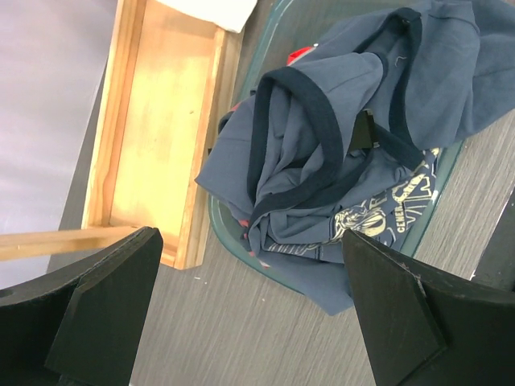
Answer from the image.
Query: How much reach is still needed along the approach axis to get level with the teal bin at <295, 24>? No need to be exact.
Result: Looks like 13 inches.
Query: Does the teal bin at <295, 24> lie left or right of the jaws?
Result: Right!
